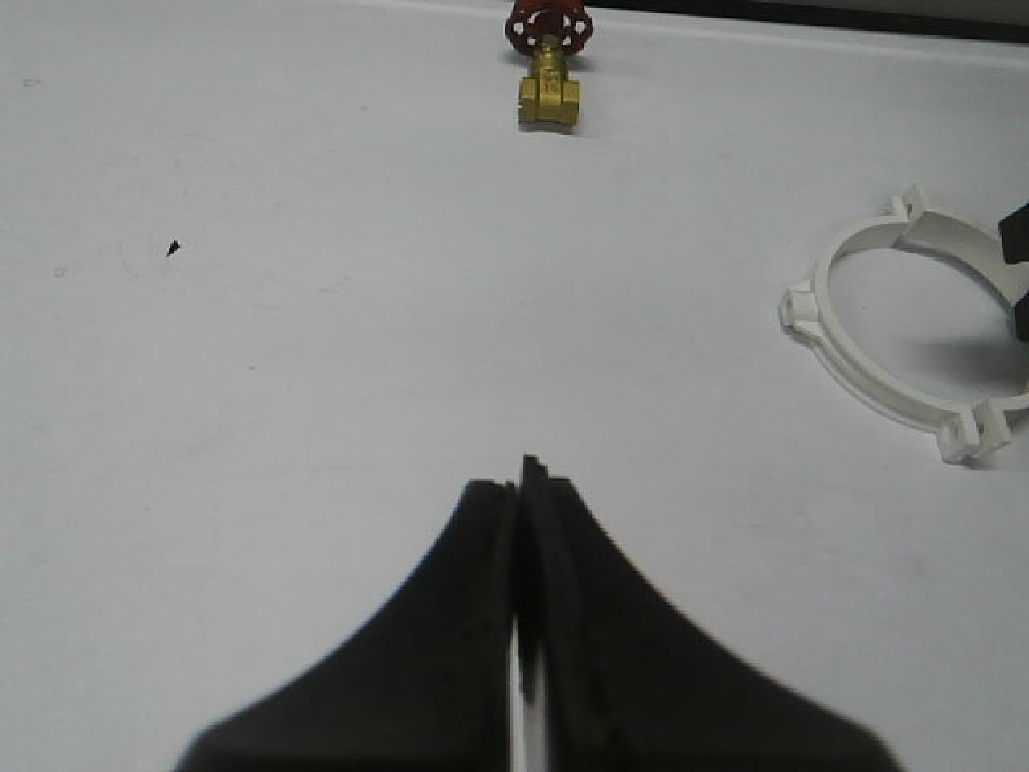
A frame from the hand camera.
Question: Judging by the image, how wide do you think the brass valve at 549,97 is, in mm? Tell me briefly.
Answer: I'd put it at 30 millimetres.

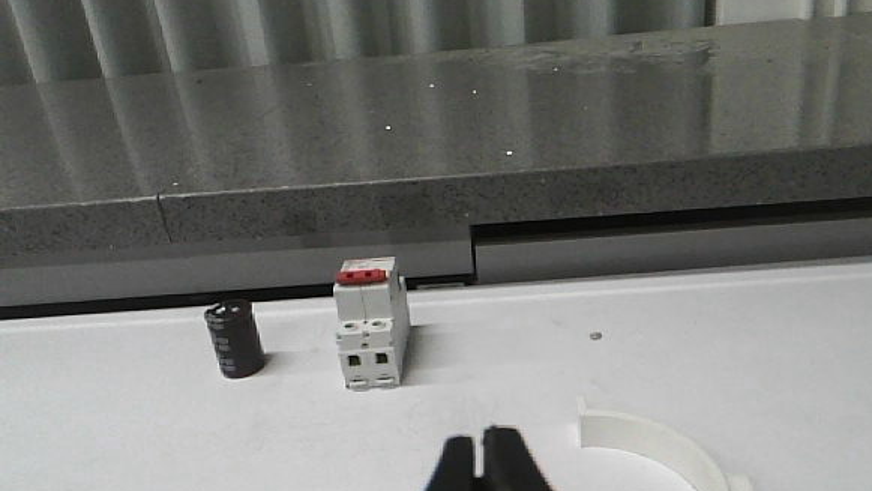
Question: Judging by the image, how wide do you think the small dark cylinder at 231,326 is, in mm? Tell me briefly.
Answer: I'd put it at 29 millimetres.

